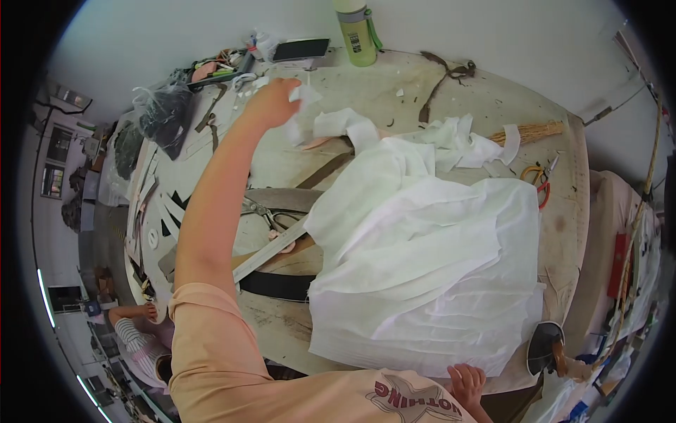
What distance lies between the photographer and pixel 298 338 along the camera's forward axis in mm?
458

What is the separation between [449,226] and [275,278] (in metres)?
0.584

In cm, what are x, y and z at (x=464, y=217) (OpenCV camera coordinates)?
(23.0, 2.4, 39.6)

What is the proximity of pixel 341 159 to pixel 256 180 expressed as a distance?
0.224 metres

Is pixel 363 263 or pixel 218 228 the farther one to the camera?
pixel 363 263

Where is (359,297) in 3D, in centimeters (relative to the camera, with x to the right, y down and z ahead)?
(1.9, 18.1, 40.5)

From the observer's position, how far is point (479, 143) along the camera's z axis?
38.7cm

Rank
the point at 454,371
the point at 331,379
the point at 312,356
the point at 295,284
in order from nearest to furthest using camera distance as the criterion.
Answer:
the point at 331,379 < the point at 454,371 < the point at 312,356 < the point at 295,284

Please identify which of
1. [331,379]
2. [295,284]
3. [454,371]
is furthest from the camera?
[295,284]

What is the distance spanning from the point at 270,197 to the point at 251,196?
0.057m

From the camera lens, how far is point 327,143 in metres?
0.487

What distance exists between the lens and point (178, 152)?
572 mm

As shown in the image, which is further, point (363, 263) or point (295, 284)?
point (295, 284)

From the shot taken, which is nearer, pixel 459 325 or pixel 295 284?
pixel 459 325

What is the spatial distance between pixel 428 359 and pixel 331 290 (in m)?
0.296

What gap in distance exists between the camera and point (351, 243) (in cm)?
41.5

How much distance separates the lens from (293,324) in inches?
18.31

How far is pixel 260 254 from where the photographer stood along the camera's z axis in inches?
18.41

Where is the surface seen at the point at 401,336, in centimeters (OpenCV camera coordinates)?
(11.4, 28.9, 40.8)

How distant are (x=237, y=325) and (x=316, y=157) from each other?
0.384 m

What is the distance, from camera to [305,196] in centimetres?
47.5

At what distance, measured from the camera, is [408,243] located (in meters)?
0.404

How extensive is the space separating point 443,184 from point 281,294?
621mm
